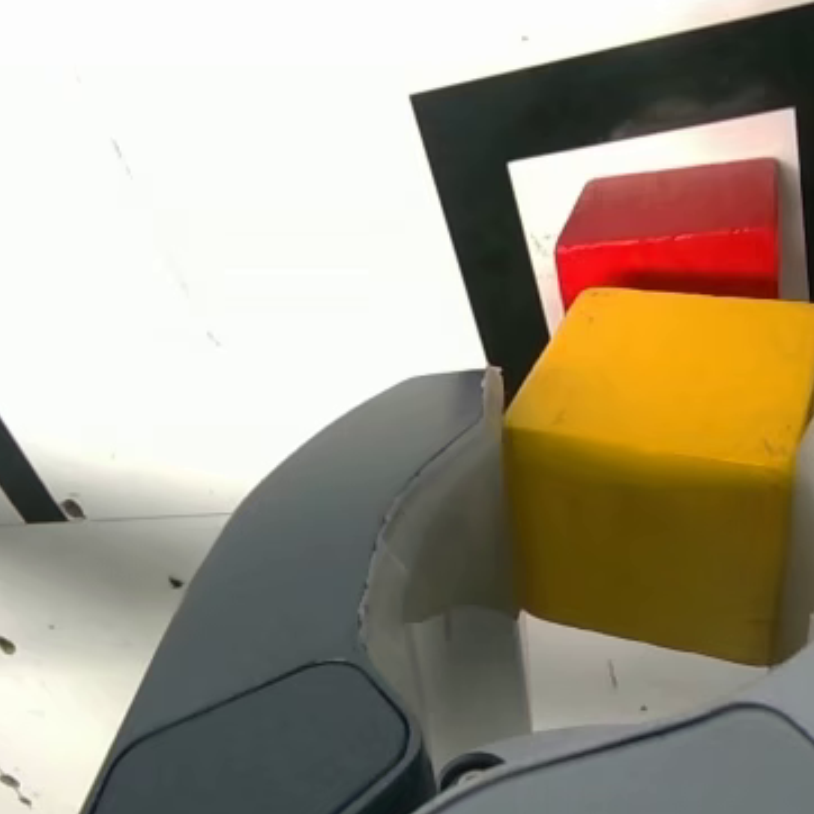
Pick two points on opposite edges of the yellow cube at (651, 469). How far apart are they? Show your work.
Actual size ≈ 5.4 cm
Opposite edges: (625, 638), (679, 293)
Apparent size = √((679 - 625)² + (638 - 293)²) = 349 px
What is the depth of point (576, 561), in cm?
12.5
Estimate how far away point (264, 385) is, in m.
0.25
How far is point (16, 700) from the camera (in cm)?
38.8
